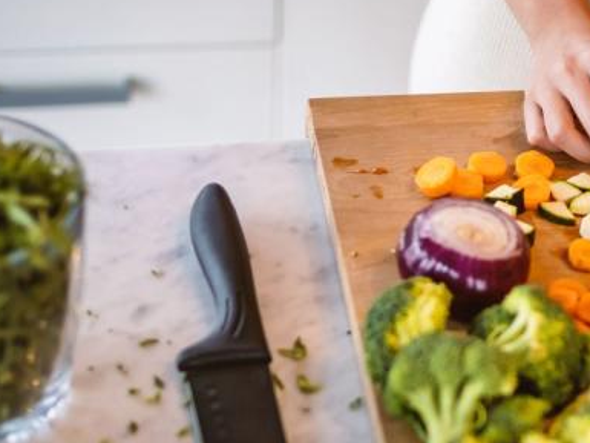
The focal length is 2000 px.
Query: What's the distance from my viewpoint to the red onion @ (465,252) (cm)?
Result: 115.6 cm
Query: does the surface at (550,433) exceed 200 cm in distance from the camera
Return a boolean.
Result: false
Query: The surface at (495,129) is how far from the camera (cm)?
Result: 132.6 cm
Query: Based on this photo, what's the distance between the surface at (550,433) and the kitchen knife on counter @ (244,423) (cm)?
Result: 16.9 cm
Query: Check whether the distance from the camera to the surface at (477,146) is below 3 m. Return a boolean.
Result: true
